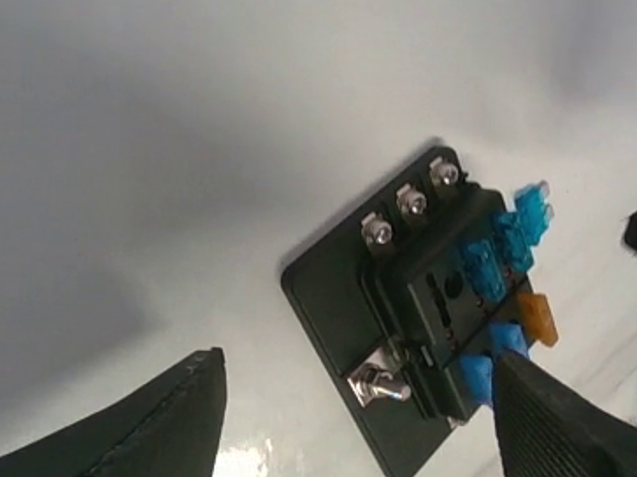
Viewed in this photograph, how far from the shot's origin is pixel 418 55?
0.212m

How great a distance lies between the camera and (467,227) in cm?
19.2

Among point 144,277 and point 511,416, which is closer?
point 511,416

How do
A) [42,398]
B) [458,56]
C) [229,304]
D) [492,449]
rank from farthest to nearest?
[492,449], [458,56], [229,304], [42,398]

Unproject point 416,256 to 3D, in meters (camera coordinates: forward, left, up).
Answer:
(0.186, -0.027, -0.005)

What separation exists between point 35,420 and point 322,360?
0.077m

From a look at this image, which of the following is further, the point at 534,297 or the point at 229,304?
the point at 534,297

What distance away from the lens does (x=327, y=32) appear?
0.627 feet

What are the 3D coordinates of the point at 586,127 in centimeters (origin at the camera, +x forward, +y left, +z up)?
(27.1, -10.7, 4.4)

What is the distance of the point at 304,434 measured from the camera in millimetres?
195

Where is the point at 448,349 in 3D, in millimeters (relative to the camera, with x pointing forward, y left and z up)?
(192, -37, -32)

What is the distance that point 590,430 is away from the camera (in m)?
0.093

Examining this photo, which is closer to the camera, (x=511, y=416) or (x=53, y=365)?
(x=511, y=416)

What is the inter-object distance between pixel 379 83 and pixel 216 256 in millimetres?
73

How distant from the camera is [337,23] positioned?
0.635 ft

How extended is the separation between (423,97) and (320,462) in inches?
4.55

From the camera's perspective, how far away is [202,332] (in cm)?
17.4

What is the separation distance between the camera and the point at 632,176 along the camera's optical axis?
294mm

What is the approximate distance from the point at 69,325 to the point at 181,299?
0.027 m

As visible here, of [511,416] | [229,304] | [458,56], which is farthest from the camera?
[458,56]

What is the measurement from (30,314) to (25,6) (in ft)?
0.209

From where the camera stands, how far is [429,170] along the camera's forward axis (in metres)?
0.203

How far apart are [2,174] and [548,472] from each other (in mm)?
119
